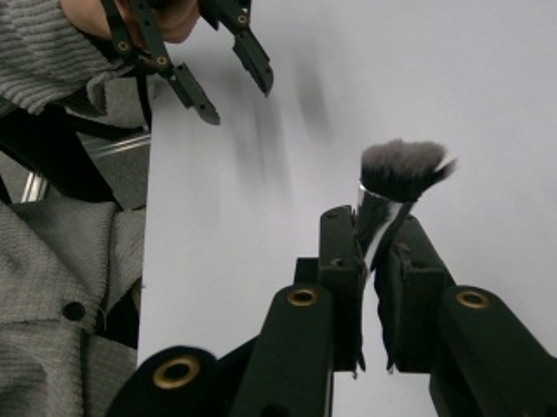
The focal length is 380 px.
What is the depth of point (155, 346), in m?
0.240
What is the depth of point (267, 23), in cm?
39.4
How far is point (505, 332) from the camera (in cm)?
6.1
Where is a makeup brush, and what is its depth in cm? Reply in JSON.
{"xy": [402, 169], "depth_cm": 6.8}
